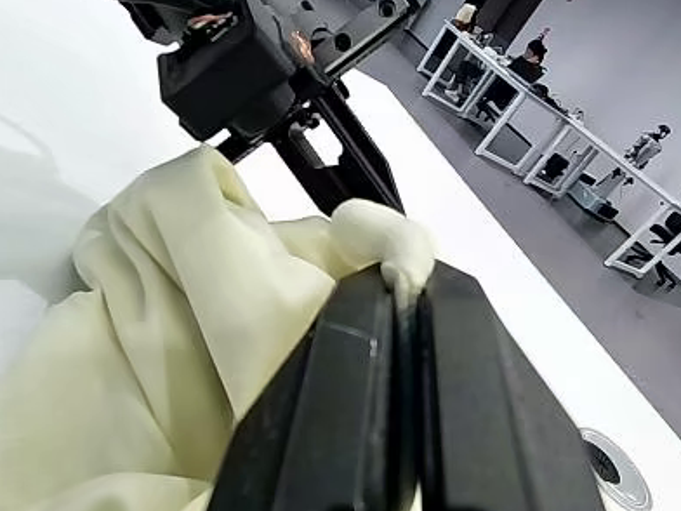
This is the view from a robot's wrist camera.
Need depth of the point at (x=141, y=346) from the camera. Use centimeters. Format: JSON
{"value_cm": 18.1}

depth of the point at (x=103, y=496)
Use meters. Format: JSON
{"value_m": 0.147}

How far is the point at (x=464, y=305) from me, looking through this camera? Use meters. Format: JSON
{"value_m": 0.073}

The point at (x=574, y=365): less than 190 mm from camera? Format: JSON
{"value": false}

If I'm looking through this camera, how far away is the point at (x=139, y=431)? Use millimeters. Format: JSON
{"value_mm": 171}

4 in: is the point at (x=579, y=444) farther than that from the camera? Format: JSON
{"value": false}

